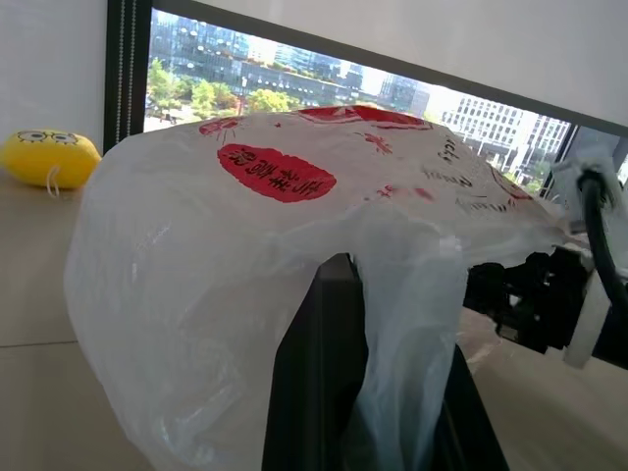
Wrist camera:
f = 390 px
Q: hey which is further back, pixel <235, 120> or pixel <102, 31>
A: pixel <102, 31>
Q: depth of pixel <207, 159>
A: 0.157m
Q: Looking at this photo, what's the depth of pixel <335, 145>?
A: 0.168m
